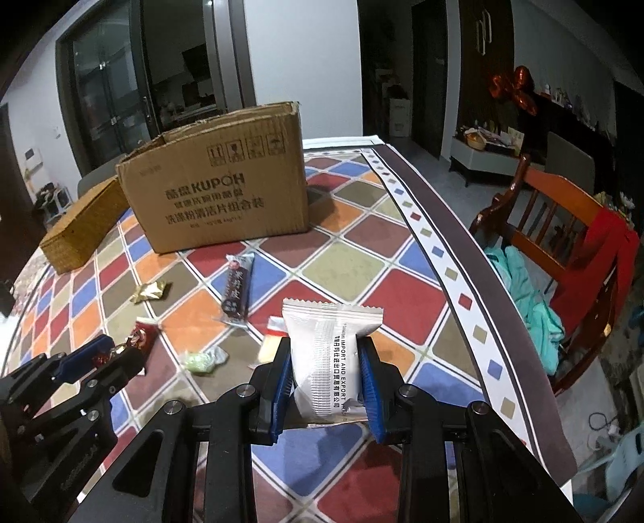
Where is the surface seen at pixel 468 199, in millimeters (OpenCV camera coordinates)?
(1185, -648, 1751)

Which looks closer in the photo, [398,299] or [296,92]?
[398,299]

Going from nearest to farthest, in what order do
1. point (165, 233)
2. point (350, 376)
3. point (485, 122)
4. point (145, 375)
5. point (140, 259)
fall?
1. point (350, 376)
2. point (145, 375)
3. point (165, 233)
4. point (140, 259)
5. point (485, 122)

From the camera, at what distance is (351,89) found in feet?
3.55

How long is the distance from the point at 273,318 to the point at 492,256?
473 mm

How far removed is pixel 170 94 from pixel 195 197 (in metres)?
4.03

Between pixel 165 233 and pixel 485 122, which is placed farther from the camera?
pixel 485 122

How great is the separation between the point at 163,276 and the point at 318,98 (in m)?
1.30

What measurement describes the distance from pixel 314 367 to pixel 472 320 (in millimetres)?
180

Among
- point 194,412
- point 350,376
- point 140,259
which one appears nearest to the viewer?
point 194,412

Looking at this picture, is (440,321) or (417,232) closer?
(440,321)

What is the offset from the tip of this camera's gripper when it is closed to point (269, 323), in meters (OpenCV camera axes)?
(-0.051, 0.004, 0.082)

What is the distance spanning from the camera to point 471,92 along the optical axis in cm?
152.3

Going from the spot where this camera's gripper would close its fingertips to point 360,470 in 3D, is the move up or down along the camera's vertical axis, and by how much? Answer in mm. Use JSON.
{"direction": "down", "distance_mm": 94}

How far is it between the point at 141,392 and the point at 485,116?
2843 mm

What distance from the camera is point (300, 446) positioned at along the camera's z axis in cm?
14.4

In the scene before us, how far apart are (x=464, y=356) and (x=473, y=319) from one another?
0.04m

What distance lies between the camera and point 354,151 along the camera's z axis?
1.760ft

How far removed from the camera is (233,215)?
276mm

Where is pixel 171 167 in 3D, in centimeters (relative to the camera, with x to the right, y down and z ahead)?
(-17.1, -12.1, 21.7)

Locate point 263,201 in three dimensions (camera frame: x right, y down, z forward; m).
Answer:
(-0.071, -0.086, 0.267)

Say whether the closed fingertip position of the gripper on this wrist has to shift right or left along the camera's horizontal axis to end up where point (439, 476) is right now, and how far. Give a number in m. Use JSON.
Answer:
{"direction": "right", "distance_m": 0.026}

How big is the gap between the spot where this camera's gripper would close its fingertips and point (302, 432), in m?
0.08

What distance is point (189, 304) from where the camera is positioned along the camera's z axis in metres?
0.24

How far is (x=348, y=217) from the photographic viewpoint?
0.33 meters

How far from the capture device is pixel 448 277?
24.1cm

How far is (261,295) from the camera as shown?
0.24m
